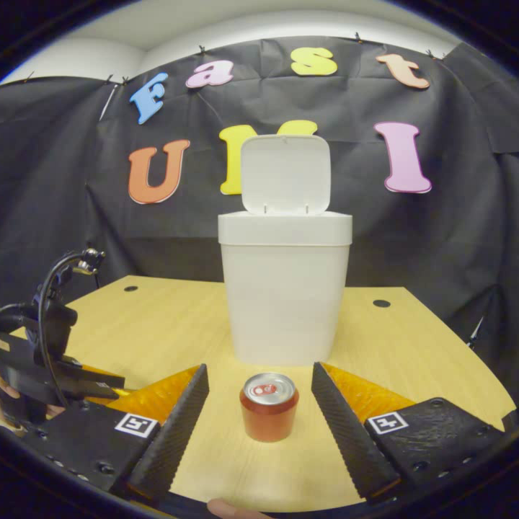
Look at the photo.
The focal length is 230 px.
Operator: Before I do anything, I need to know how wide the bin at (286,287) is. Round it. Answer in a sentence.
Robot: The true width of the bin at (286,287) is 18 cm.
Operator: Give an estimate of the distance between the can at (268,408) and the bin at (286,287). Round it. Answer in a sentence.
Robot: Measured in 3D, the distance from the can at (268,408) to the bin at (286,287) is 19 cm.
